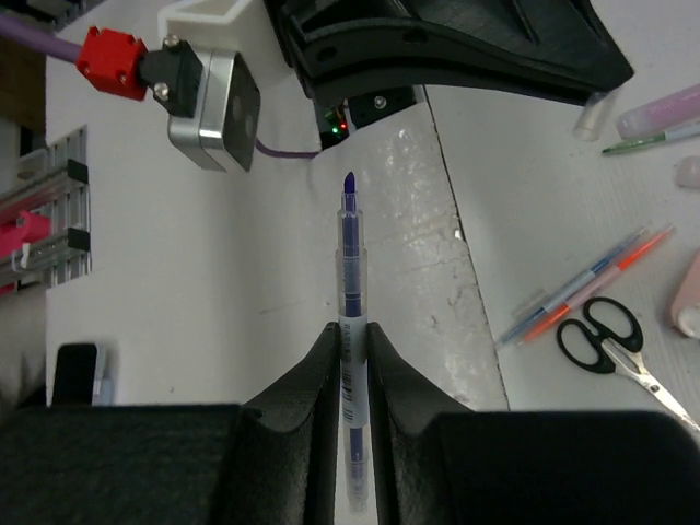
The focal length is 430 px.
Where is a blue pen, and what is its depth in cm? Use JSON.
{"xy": [586, 276], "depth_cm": 34.8}
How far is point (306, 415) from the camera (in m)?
0.071
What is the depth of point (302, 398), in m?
0.082
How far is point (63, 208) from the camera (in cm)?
64.9
